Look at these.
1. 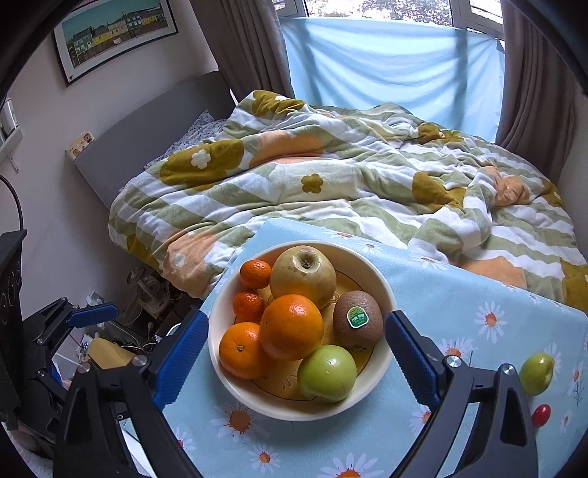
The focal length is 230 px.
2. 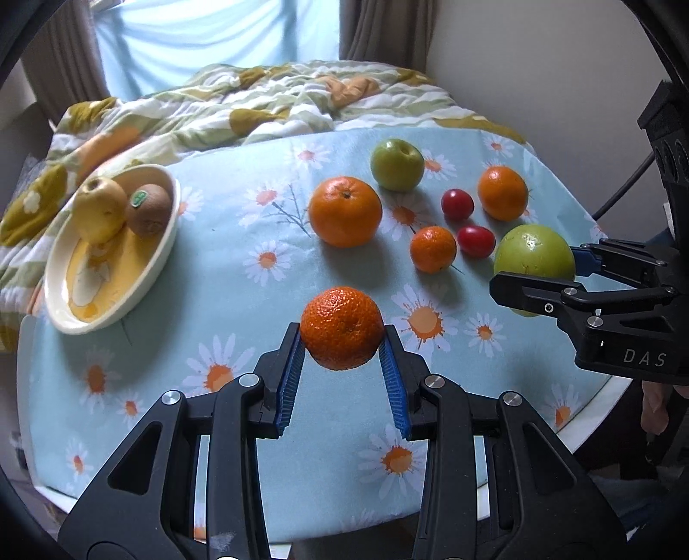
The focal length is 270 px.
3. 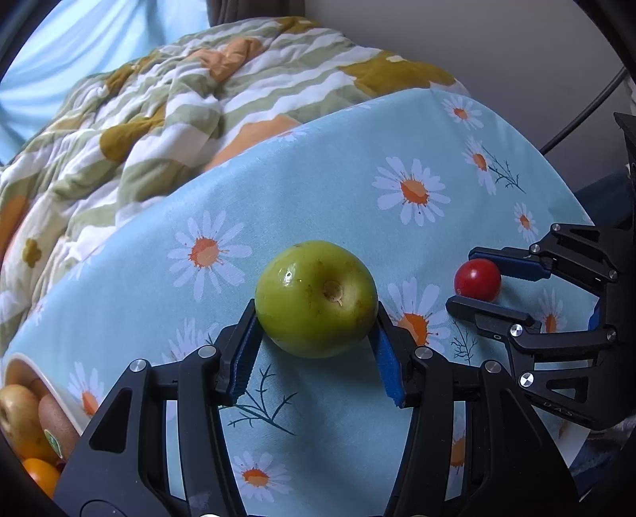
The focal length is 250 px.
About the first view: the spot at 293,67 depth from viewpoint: 109cm.
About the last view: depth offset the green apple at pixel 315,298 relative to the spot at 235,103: -37cm.
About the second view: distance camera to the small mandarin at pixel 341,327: 10cm.
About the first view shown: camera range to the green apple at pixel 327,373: 16cm.
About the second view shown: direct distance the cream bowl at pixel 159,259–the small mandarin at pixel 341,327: 16cm.
